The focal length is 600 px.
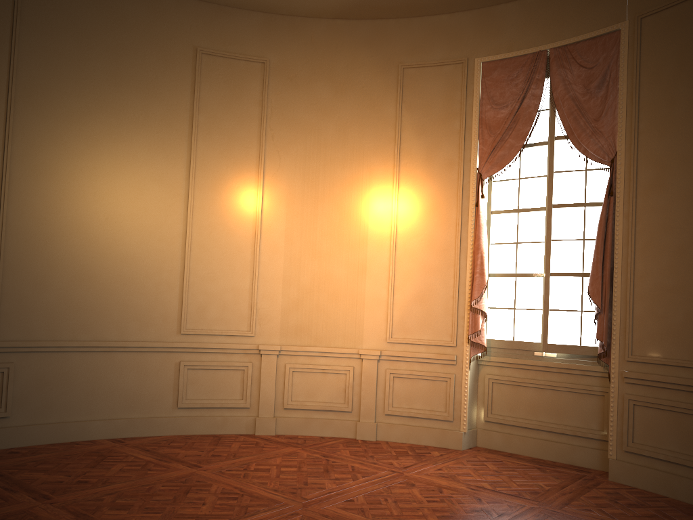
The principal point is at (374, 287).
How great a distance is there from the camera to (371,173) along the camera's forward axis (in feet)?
20.0

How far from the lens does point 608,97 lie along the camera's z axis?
16.5 ft

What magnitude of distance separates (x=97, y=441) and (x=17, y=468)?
37.6 inches

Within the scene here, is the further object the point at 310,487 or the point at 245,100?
the point at 245,100

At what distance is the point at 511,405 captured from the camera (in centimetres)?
569

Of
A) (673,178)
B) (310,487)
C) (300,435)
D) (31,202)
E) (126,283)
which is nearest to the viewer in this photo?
(310,487)

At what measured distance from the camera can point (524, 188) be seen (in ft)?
18.8

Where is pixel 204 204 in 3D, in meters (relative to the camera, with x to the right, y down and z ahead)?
(-1.68, -0.82, 5.91)

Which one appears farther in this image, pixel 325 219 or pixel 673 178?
pixel 325 219

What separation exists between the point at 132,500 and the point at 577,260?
13.1 feet

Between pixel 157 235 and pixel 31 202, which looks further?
pixel 157 235

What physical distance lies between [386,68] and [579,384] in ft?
11.9

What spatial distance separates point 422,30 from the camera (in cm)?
605

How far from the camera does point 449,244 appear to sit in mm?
5841

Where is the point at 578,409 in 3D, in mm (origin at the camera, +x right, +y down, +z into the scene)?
(1810, 1074, 5305)

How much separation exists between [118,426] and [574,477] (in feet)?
13.2

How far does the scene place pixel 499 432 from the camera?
572 cm

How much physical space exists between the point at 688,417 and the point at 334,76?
4.50 m

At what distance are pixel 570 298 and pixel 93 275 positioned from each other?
430 cm

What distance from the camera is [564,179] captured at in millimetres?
5415

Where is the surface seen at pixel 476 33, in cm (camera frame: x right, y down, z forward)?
(99, -248, 585)

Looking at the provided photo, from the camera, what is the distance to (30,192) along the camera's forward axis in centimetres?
511

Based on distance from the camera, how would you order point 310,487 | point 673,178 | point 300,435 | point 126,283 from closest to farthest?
point 310,487 → point 673,178 → point 126,283 → point 300,435
